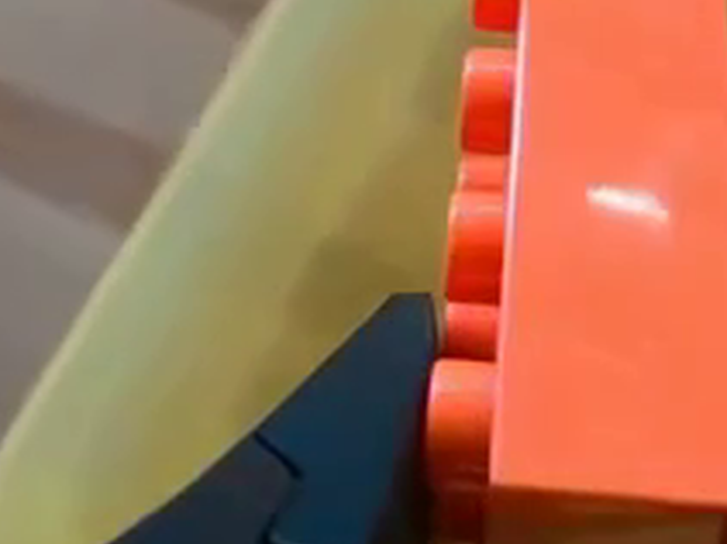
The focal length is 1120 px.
Q: How far away does the orange block near (621, 253) sit from the point where this was shot? Measure in inches. Round it. Return JSON.
A: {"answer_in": 3}
Q: distance from camera to the spot at (273, 363)? Measure in inches. Round it. Return JSON.
A: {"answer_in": 8}
Q: Give me the range from the camera to the spot at (611, 63). Measure in inches. Round it. Return JSON.
A: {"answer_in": 4}
Q: From where this photo was taken, how far away is the spot at (628, 74)? Measure in inches. Round it. Return JSON.
A: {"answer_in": 4}
Q: How far is the spot at (211, 235) from me, looking through this camera? Measure in inches. Round it. Return JSON.
A: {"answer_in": 6}
